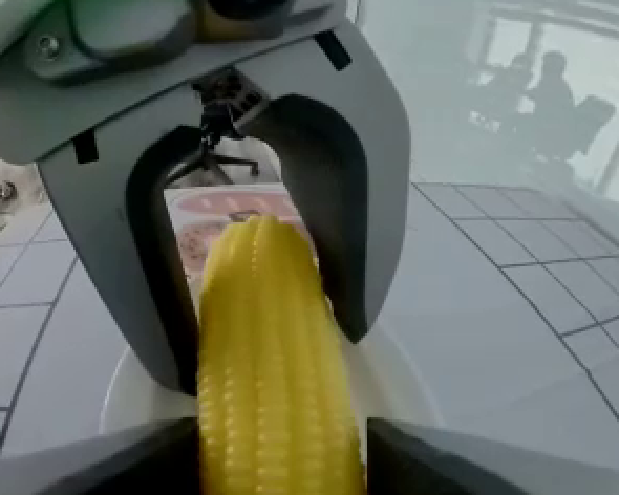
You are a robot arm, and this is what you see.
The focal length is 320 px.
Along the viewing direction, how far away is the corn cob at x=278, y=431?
0.072 metres, roughly.
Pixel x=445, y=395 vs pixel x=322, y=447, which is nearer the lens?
The nearer one is pixel x=322, y=447.
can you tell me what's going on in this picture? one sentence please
a grey robot gripper is around a yellow corn cob above a white plate on a white surface with dark grid lines.
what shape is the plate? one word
round
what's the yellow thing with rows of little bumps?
a corn cob
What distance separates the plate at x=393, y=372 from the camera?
Its depth is about 0.124 metres.
